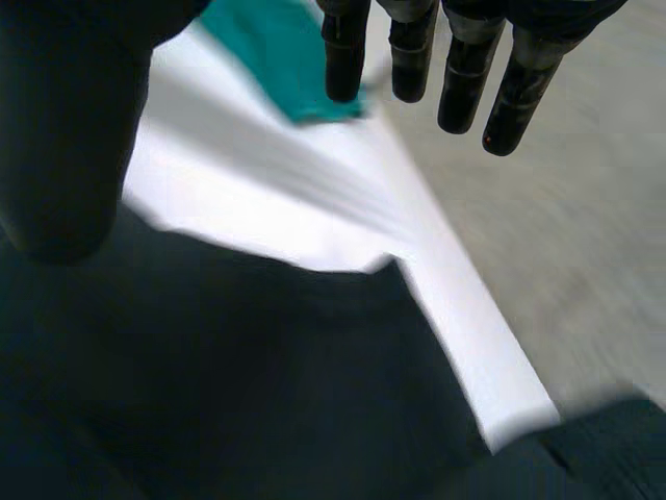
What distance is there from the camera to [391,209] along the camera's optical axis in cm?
53.1

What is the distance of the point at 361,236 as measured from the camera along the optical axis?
1.345ft

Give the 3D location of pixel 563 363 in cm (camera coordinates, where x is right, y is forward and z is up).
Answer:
(31.7, 55.1, -15.7)

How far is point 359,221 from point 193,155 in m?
0.189

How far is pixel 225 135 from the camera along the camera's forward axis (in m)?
0.345

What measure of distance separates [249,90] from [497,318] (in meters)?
0.452

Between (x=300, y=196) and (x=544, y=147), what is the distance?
0.456m

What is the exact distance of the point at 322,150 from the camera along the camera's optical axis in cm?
47.7

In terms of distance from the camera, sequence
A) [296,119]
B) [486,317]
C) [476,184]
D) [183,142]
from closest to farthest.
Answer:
[183,142], [296,119], [486,317], [476,184]

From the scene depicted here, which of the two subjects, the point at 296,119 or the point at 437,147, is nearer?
the point at 296,119

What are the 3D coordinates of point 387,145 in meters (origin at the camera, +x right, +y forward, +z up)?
(0.104, 0.736, 0.182)

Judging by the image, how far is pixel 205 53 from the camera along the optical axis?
41.2 cm

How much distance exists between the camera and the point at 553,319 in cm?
57.1

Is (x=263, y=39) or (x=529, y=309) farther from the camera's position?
(x=529, y=309)

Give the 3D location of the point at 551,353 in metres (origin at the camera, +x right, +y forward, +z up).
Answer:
(0.306, 0.563, -0.148)

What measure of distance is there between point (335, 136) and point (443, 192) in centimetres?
27.9

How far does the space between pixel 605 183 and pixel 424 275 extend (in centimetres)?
31.3

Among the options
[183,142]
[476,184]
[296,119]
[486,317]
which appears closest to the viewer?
[183,142]

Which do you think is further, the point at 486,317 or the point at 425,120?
the point at 425,120

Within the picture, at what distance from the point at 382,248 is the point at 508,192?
33.5 centimetres

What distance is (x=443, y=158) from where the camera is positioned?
2.465ft

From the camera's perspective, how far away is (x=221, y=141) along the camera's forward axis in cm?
33.6

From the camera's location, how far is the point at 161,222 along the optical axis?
24.2 cm
